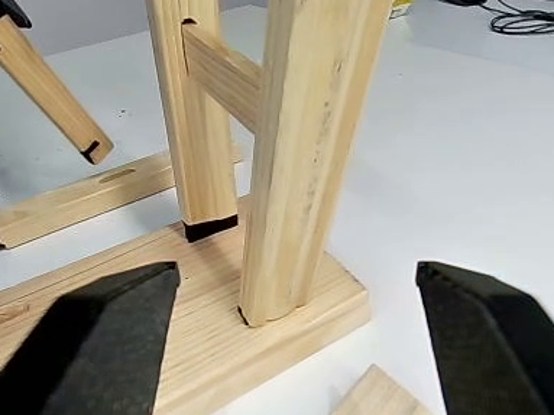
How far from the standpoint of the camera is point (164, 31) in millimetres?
249

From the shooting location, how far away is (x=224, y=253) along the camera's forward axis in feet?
0.92

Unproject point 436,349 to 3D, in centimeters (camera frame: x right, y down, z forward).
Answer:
(3.4, 3.1, 9.0)

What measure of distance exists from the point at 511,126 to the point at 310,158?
32.4cm

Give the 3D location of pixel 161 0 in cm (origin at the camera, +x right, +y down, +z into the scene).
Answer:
(-5.8, -10.5, 24.2)

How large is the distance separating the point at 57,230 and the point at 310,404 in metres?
0.26

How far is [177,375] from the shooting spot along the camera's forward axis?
8.30 inches

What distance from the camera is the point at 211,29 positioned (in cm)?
25.9

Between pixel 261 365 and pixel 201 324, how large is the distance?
0.04m

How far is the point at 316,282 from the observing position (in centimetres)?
24.8

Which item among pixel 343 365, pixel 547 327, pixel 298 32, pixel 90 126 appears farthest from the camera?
pixel 90 126

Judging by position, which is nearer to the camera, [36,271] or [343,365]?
[343,365]

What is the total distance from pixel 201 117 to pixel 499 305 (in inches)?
8.87

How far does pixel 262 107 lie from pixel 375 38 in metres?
0.04

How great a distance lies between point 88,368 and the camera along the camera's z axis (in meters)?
0.07

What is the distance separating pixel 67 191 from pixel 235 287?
20.3cm

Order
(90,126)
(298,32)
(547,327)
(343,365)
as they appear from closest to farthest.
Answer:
1. (547,327)
2. (298,32)
3. (343,365)
4. (90,126)

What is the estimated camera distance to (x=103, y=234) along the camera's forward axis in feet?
1.17

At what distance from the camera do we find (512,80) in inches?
19.43

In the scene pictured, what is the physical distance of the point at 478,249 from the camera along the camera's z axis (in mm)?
282

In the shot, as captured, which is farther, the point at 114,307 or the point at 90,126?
the point at 90,126

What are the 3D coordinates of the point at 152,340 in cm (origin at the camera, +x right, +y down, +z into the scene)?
(-2.5, 2.7, 8.9)
